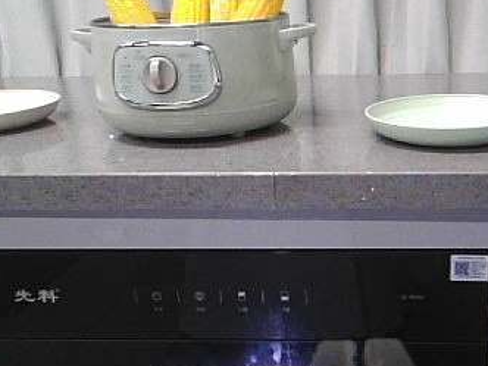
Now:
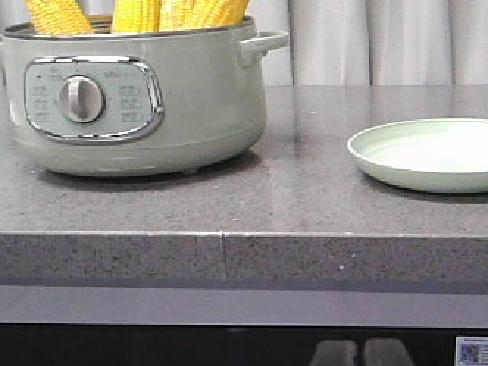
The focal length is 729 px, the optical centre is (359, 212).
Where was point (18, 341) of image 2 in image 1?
[111, 263]
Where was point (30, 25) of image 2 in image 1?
[109, 19]
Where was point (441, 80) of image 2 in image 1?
[440, 69]
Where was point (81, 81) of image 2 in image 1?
[160, 60]
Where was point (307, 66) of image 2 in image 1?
[323, 59]
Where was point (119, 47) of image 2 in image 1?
[185, 34]
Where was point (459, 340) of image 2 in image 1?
[453, 258]
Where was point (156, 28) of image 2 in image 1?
[209, 21]
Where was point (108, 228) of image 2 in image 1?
[184, 171]
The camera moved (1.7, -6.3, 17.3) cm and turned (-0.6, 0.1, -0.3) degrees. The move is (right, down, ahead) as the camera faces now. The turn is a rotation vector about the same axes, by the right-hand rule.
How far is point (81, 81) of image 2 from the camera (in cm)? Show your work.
Match in image 1: (160, 60)
Lens distortion: small
Without the rotation = (160, 60) rotated by (0.6, -0.1, 0.3) degrees = (159, 51)
Disparity in x = 159 − 81 = 78 px
Pixels from centre = 159 − 359 = -200 px
Depth = (focal length × move right − pixels from centre × move ahead) ÷ disparity = (729 × 1.7 − (-200) × 17.3) ÷ 78 = (1239.3 − (-3460)) ÷ 78 = 4699.3 ÷ 78 = 60.2 cm
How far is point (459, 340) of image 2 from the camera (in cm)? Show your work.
Match in image 1: (453, 258)
Lens distortion: small
Without the rotation = (453, 258) rotated by (0.6, -0.1, 0.3) degrees = (451, 251)
Disparity in y = 251 − 340 = -89 px
Pixels from centre = 251 − 212 = 39 px
Depth = (focal length × move down − pixels from centre × move ahead) ÷ disparity = (729 × (-6.3) − 39 × 17.3) ÷ (-89) = (-4592.7 − 674.7) ÷ (-89) = -5267.4 ÷ (-89) = 59.2 cm
